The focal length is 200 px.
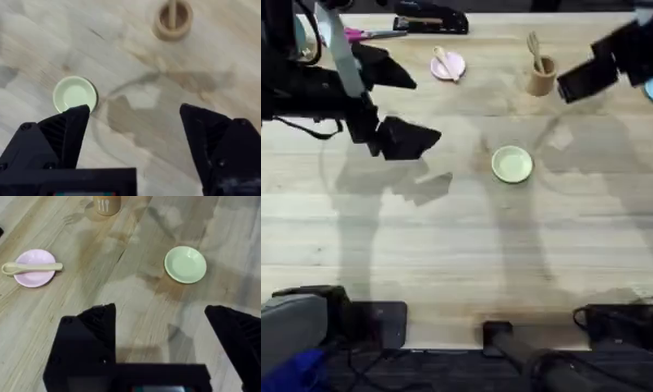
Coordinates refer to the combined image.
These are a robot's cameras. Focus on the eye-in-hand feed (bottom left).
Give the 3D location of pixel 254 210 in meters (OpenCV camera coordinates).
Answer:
(0.276, -0.186, 0.464)

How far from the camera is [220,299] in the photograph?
0.378m

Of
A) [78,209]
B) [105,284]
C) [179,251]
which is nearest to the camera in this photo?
[105,284]

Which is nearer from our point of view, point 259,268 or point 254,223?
point 259,268

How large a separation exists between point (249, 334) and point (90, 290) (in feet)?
0.898

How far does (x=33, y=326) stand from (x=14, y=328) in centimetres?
3.2

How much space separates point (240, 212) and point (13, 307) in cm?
50.7

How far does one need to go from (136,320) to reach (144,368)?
0.243 metres

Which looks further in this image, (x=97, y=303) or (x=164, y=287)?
(x=164, y=287)

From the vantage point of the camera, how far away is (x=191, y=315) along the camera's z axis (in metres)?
0.362

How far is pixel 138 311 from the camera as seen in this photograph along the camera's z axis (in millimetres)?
356

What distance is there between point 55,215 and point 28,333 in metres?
0.252

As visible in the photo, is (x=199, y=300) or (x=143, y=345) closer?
(x=143, y=345)

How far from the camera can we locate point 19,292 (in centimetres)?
34.9

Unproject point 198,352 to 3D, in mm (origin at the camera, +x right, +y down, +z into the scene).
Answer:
(113, 98, 340)

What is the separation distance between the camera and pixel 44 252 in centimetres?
37.1

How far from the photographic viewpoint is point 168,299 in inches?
14.54

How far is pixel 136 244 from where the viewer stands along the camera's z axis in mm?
406

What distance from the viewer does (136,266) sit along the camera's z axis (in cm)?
38.8

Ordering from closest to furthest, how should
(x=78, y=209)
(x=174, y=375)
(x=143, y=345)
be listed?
1. (x=174, y=375)
2. (x=143, y=345)
3. (x=78, y=209)

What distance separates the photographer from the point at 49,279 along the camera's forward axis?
354mm

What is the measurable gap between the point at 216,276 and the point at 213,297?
0.145 feet

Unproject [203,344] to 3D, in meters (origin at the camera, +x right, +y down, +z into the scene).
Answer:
(0.124, 0.085, 0.345)
